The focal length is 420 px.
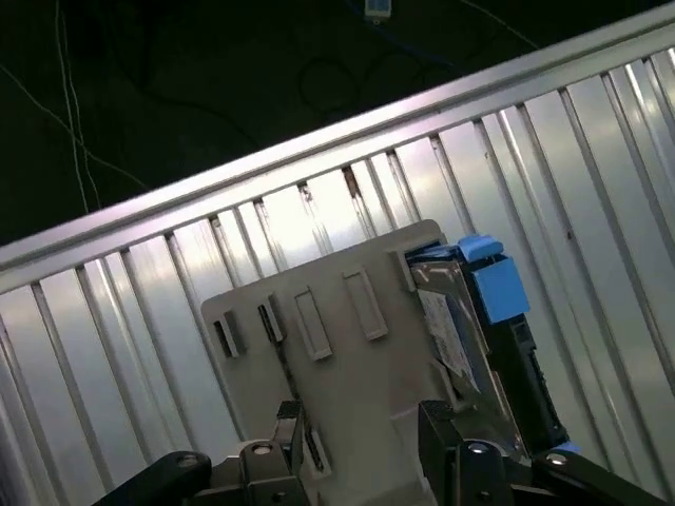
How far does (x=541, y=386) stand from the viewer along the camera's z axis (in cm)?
19.6

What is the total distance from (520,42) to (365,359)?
120.6 centimetres

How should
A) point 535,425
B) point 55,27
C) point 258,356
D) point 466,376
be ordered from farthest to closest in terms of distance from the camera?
1. point 55,27
2. point 258,356
3. point 466,376
4. point 535,425

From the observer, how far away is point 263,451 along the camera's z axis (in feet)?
0.366

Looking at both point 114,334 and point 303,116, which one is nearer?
point 114,334

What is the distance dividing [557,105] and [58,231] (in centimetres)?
43.5

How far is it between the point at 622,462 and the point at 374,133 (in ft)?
1.149

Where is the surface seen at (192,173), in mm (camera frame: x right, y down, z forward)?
(-401, -237, 1176)

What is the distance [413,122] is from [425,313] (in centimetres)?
16.6

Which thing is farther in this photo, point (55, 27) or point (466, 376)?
point (55, 27)

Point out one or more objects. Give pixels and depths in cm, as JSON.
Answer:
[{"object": "disk", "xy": [457, 329], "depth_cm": 23.7}, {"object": "grey holder", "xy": [349, 359], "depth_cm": 34.0}, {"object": "blue bracket", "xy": [497, 284], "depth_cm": 19.3}]

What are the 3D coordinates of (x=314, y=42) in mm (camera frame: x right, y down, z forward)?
(-57, -607, 1175)

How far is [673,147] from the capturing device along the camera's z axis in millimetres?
356

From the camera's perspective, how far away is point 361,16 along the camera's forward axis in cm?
117.8

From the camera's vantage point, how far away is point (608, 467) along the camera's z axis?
34.8cm

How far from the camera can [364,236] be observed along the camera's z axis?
1.150 ft

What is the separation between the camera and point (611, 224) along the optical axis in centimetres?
35.6

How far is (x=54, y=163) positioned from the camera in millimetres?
1179
